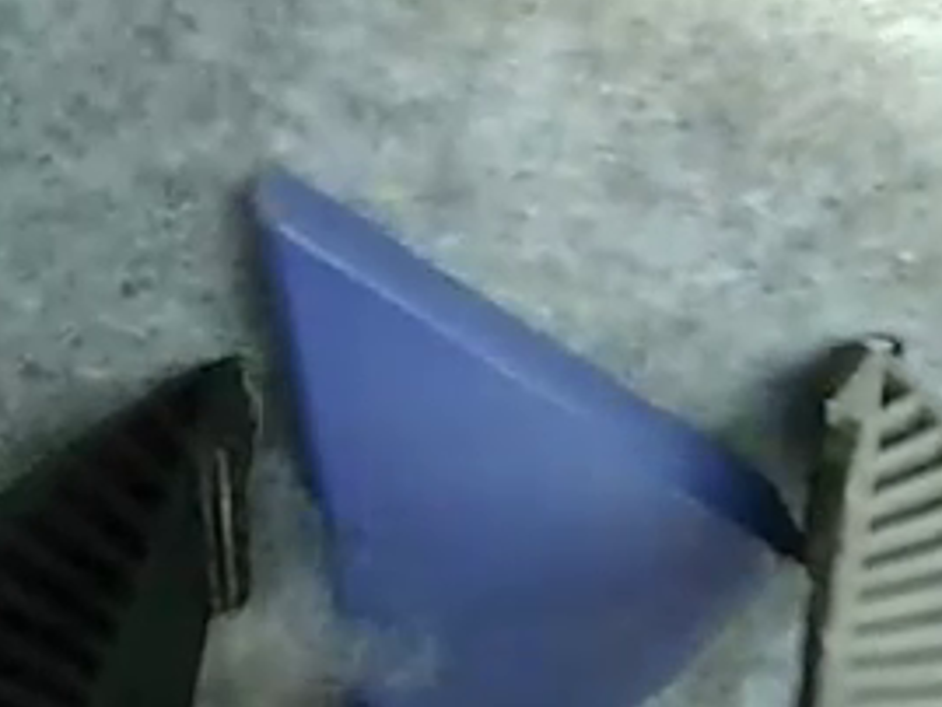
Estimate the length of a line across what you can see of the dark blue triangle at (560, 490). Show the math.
Real span ≈ 3.1 cm
Edge pixels: (323, 548), (731, 449)
Span in the image = √((731 - 323)² + (548 - 449)²) = 420 px
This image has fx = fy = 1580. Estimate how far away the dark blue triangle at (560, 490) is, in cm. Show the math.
Distance from the camera = focal length · real span / span in the image = 1580 · 3.1 / 420 = 11.7 cm
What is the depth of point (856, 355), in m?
0.116
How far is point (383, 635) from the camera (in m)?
0.121
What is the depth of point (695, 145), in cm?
11.0
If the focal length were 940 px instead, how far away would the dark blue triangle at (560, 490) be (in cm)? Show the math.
Distance from the camera = focal length · real span / span in the image = 940 · 3.1 / 420 = 6.9 cm
